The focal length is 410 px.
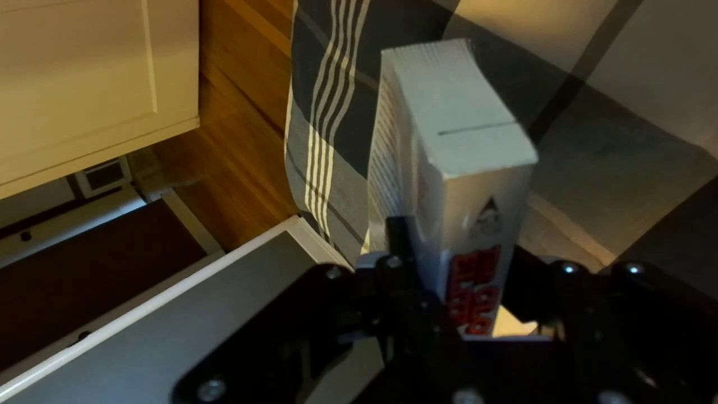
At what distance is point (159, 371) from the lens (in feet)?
4.54

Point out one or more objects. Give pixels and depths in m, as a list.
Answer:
- thick paperback book [465,146]: 0.109 m

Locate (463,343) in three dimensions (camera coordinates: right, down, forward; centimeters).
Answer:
(2.1, 2.9, 8.5)

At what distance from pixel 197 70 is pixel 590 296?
208.0 cm

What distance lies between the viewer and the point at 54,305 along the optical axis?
253.7cm

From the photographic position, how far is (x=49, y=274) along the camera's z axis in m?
2.67

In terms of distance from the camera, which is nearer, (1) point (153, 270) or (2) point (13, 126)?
(2) point (13, 126)

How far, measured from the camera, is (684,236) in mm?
211

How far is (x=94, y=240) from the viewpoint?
9.479 feet

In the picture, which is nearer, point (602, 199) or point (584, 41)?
point (584, 41)

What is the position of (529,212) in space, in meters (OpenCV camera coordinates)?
(0.108, 0.006, 0.266)

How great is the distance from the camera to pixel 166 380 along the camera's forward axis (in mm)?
1370

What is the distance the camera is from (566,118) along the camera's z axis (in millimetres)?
228

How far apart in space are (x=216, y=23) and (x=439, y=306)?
1831mm

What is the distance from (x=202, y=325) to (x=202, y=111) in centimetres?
114.0

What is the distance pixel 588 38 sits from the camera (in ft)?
0.67

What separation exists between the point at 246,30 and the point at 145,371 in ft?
4.12

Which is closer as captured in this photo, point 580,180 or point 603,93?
point 603,93
